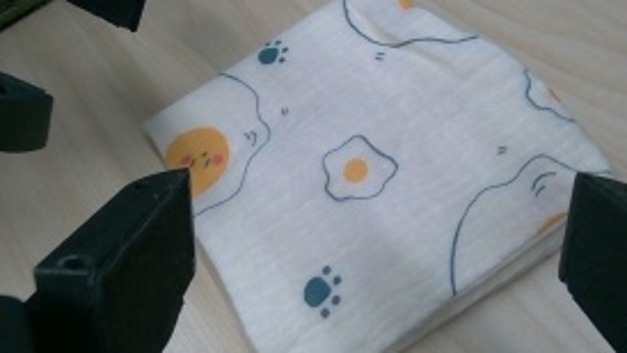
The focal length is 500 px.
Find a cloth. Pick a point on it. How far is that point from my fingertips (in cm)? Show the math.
Where the fingertips would meet: at (368, 189), depth ≈ 11.2 cm
Cloth: at (381, 152), depth ≈ 20.2 cm
Forward = object depth − fingertip depth = 20.2 − 11.2 = 9.0 cm
Right of the fingertips ≈ 1.2 cm
Down from the fingertips ≈ -1.0 cm
Straight-line distance = √(forward² + right² + down²) = √(9.0² + 1.2² + (-1.0)²) = 9.1 cm
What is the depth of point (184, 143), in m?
0.23
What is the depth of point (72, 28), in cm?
30.2
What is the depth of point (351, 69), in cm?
22.6
